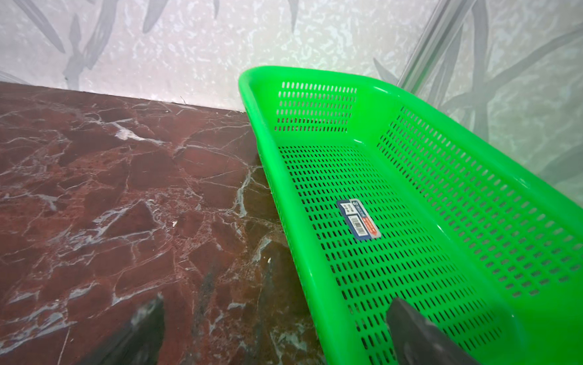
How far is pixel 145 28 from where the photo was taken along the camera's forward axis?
33.2cm

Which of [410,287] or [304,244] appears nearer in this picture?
[304,244]

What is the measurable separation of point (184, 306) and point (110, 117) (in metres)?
0.290

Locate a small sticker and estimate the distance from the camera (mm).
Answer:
(359, 220), 275 mm

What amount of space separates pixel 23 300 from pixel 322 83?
0.378 meters

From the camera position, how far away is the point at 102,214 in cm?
20.4

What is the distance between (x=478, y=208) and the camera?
26.7 cm

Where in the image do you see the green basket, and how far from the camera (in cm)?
[307,283], 10.8 cm

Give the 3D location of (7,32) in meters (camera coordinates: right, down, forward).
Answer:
(-0.428, -0.213, 0.299)

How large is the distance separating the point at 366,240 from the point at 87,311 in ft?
0.833

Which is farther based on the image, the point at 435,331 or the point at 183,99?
the point at 183,99

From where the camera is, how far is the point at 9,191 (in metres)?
0.196

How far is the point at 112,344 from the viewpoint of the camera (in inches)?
2.56

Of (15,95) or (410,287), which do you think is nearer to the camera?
(410,287)

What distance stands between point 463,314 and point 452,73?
0.344m

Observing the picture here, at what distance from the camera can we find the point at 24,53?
1.044 ft

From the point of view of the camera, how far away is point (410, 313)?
84 millimetres

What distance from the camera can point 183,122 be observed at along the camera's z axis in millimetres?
339

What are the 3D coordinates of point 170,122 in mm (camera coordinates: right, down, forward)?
(-189, -88, 333)
